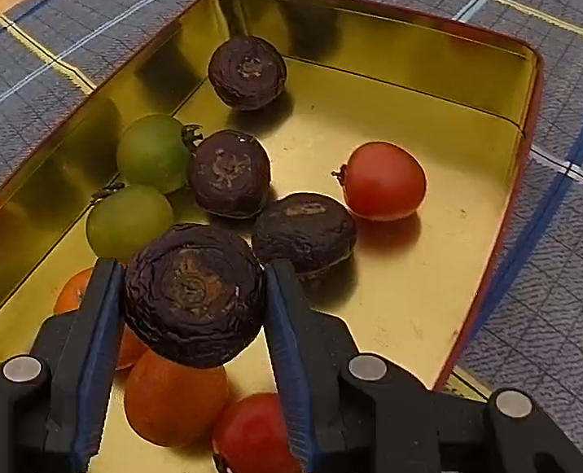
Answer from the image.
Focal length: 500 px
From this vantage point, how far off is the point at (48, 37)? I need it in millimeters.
335mm.
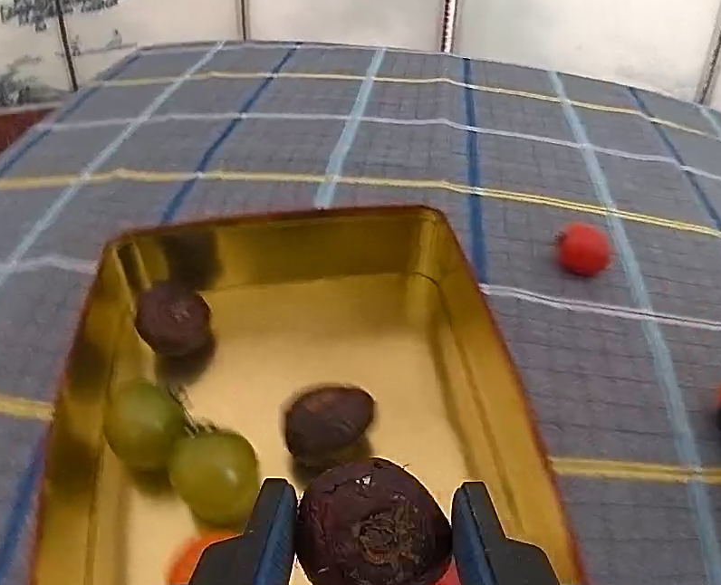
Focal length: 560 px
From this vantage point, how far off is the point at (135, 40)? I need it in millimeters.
1178mm.
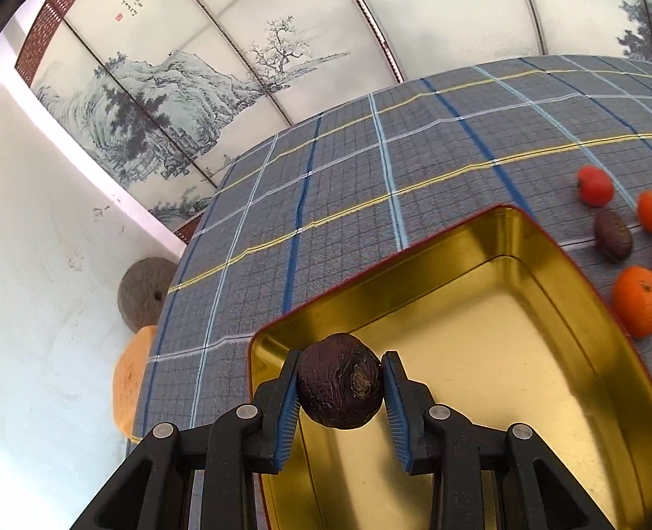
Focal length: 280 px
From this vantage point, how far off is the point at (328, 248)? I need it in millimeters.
251mm.
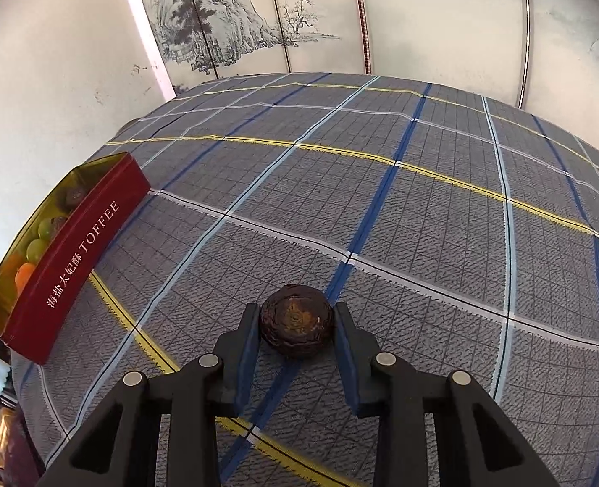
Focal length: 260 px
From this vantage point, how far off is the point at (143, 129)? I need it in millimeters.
442mm.
